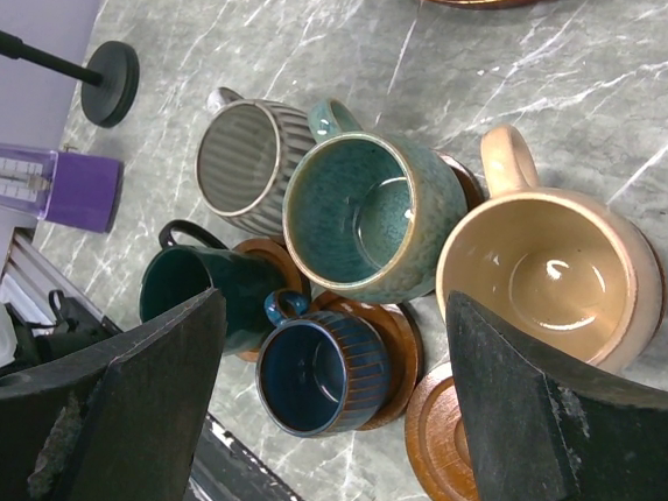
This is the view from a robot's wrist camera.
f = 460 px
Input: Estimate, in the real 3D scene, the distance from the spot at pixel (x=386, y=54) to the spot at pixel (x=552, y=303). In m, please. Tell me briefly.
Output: ~0.230 m
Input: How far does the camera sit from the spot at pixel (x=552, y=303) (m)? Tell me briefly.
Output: Roughly 0.272 m from the viewpoint.
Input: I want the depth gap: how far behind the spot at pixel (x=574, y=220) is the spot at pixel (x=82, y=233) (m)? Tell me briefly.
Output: Close to 0.401 m.
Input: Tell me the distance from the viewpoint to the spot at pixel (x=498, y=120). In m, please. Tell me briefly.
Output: Estimated at 0.309 m.
